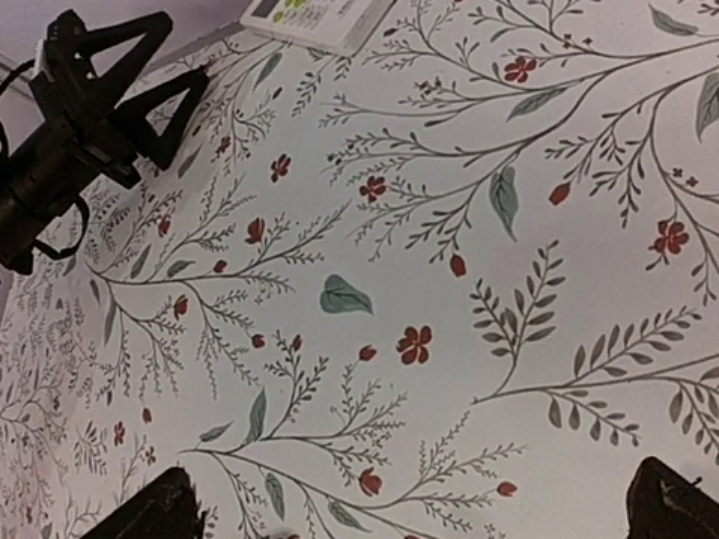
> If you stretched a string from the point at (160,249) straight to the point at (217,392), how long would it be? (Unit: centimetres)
around 13.0cm
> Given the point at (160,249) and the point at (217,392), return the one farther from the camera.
the point at (160,249)
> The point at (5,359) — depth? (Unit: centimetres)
around 52.1cm
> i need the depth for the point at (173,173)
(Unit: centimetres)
around 37.1cm
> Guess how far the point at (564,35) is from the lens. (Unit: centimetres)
around 20.5cm
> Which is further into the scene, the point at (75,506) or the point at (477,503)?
the point at (75,506)
